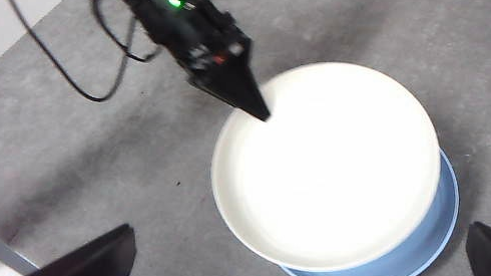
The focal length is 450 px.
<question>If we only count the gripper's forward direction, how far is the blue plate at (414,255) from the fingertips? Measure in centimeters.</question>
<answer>I'd say 23.0 cm.</answer>
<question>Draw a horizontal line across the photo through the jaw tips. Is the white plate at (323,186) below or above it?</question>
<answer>In the photo, the white plate at (323,186) is above the jaw tips.</answer>
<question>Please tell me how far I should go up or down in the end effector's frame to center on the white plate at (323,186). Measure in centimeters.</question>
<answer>Move the gripper 11.4 cm down.</answer>
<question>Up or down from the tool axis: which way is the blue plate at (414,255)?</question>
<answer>The gripper should go down.</answer>
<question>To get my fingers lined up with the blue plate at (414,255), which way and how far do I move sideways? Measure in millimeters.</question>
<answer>Should be 101 mm to the right.</answer>
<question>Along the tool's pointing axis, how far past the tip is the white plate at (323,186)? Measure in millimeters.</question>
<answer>Around 240 mm to go.</answer>
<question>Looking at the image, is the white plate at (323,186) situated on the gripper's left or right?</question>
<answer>My answer: right.</answer>
